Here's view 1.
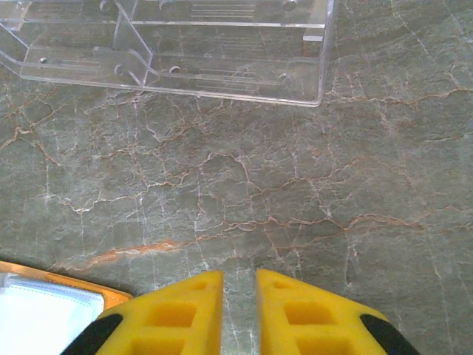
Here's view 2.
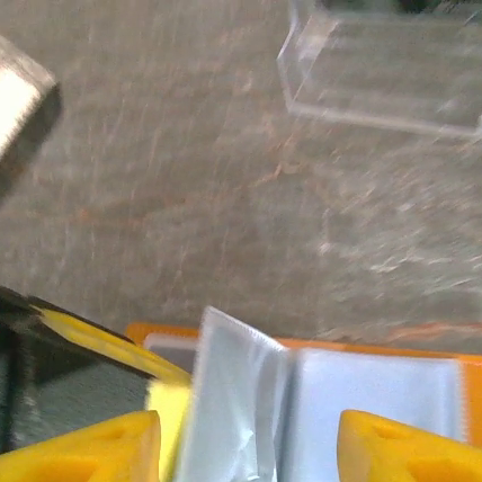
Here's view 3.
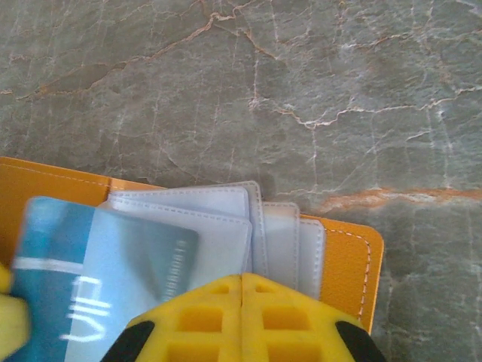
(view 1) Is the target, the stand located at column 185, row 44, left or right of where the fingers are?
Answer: Left
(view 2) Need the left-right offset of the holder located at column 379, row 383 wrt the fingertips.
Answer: 4.8 centimeters to the right
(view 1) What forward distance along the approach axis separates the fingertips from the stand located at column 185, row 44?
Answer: About 11.0 centimeters
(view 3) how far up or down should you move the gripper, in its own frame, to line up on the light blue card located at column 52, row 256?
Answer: 1.3 centimeters up
